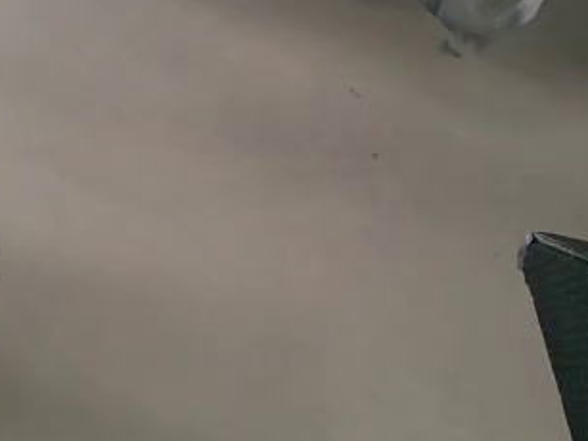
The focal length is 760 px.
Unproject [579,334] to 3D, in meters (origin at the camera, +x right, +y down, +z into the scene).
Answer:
(0.033, 0.013, 0.094)

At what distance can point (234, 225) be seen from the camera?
234 millimetres

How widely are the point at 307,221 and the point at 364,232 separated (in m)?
0.018

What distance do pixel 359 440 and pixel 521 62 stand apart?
0.471 feet

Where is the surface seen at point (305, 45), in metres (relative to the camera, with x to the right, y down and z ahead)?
(0.004, -0.062, 0.267)

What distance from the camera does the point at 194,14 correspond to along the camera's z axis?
0.883ft

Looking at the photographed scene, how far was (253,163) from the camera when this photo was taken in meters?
0.245

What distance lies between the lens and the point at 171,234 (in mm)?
231

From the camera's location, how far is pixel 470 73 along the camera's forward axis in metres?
0.267

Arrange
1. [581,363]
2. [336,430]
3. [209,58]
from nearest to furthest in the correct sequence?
[581,363] → [336,430] → [209,58]

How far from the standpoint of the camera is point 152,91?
0.253m

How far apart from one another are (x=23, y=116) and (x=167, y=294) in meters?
0.081

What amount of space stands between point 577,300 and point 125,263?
15.5 cm

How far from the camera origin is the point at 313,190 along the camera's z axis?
242mm

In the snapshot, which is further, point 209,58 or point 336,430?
point 209,58

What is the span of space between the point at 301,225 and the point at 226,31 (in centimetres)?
7.9

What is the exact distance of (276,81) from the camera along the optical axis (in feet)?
0.852

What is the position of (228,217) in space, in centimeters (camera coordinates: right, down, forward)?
(-2.0, -0.1, 23.5)

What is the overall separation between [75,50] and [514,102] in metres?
0.151

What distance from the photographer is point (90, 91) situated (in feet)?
0.826

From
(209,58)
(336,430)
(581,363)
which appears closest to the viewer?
(581,363)

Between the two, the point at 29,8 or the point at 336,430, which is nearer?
the point at 336,430
